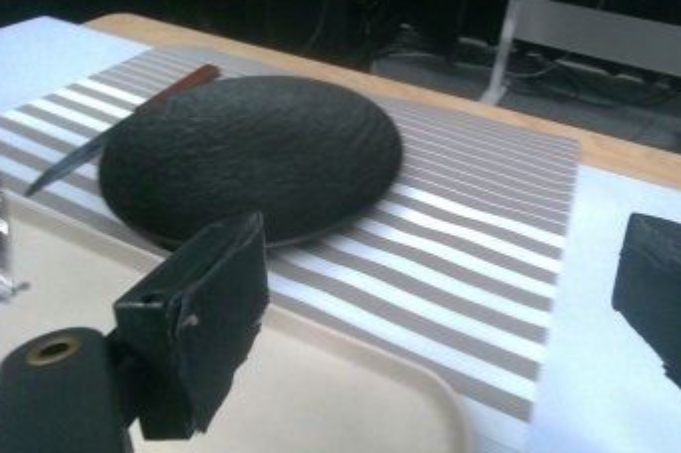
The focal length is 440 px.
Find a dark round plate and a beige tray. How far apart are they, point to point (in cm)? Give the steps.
Dark round plate: at (274, 146), depth ≈ 33.8 cm
Beige tray: at (328, 396), depth ≈ 20.5 cm
Difference in the image plane ≈ 15.2 cm
Depth difference = 33.8 − 20.5 = 13.3 cm
Distance = √(difference in the image plane² + depth difference²) = √(15.2² + 13.3²) = 20.2 cm
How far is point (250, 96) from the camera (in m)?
0.37
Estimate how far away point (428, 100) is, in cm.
46.7
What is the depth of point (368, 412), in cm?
20.2
